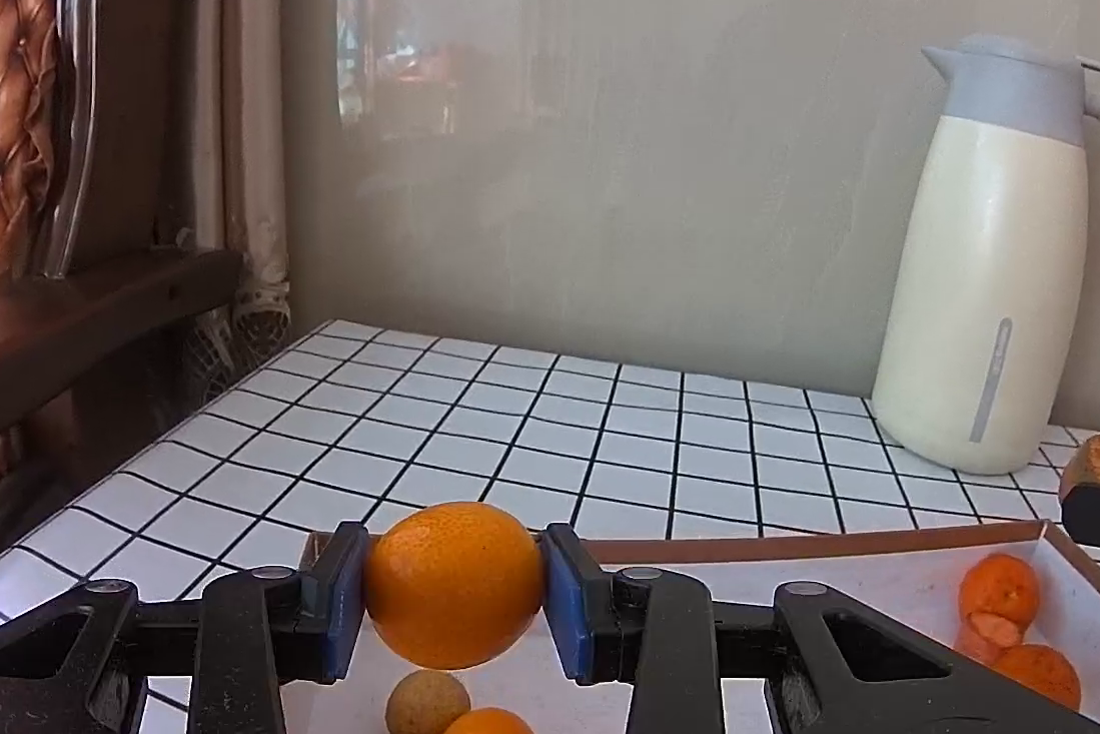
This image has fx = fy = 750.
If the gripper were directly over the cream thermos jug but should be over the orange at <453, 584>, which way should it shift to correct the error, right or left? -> left
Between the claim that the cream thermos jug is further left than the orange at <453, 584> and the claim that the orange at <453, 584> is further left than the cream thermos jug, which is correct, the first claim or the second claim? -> the second claim
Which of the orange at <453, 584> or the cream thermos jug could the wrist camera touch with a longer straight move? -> the cream thermos jug
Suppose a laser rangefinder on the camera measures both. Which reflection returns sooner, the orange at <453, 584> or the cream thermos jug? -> the orange
